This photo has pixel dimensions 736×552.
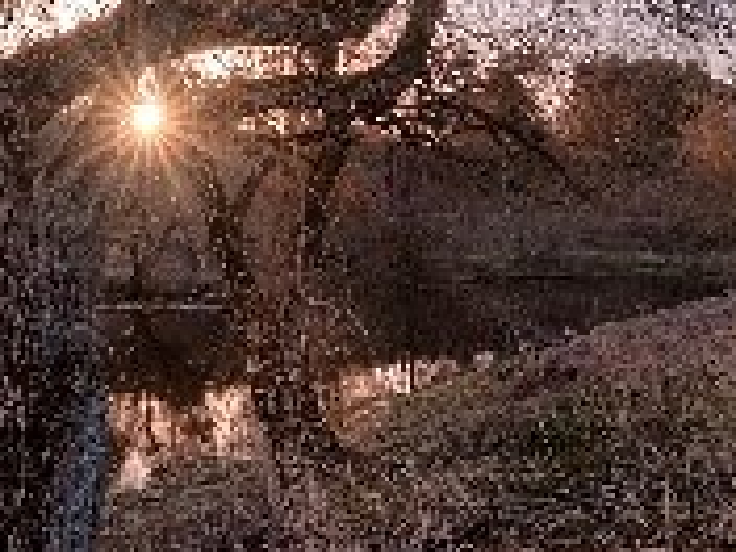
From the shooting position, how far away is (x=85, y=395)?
17.4 ft

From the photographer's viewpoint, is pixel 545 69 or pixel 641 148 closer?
pixel 545 69

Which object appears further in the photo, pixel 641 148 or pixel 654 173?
pixel 654 173

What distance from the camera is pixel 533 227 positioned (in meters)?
55.2

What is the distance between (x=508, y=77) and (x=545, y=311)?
1027 inches

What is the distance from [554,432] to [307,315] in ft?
8.93

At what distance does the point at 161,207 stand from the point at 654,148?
42.8 meters

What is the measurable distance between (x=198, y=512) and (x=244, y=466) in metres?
2.42

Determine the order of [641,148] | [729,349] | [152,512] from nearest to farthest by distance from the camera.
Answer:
1. [152,512]
2. [729,349]
3. [641,148]

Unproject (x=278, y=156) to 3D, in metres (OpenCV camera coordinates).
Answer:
(-0.74, -0.97, 13.60)

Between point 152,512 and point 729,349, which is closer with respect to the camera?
point 152,512

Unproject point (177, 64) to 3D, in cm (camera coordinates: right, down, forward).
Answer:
(-82, -91, 715)

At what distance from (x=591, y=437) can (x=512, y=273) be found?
35.8 meters

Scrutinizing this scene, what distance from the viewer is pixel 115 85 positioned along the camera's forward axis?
6.09 meters

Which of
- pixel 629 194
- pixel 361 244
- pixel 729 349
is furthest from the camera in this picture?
pixel 629 194

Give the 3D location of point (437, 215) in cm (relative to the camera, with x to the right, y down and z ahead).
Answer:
(192, -171, 4756)

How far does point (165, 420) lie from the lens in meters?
22.9

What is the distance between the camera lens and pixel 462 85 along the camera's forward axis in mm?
13799

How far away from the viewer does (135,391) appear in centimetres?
2583

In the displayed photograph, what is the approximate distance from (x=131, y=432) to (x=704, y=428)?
9699 mm

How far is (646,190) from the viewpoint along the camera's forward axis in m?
58.6

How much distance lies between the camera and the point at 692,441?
13.2 meters

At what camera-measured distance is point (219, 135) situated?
975 centimetres
